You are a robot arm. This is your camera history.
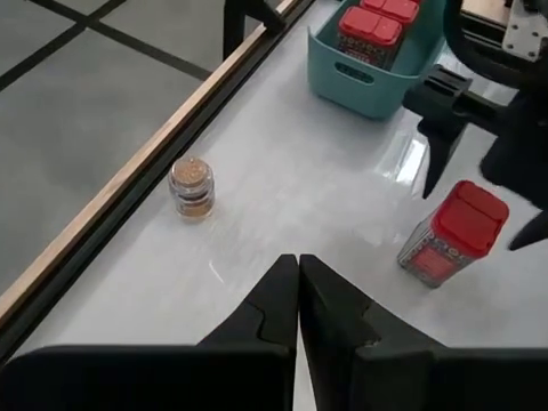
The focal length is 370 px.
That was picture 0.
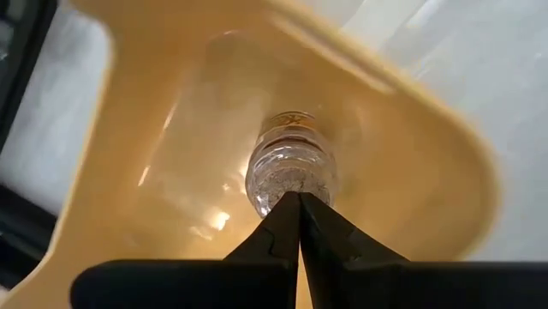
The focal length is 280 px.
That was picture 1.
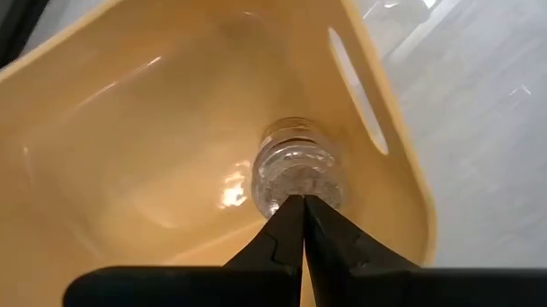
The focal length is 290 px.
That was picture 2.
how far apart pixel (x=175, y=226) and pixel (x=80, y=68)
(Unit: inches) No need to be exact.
Roughly 4 inches

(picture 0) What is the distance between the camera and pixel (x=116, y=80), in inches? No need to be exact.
Roughly 65 inches

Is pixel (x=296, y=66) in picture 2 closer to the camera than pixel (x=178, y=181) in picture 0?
Yes

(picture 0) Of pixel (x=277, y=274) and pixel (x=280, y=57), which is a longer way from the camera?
Pixel (x=280, y=57)

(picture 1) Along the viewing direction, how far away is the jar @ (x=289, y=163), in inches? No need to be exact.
Roughly 5 inches

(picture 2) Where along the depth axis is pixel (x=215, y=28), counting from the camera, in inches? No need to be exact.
Roughly 6 inches

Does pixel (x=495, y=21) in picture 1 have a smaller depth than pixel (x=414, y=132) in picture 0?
Yes

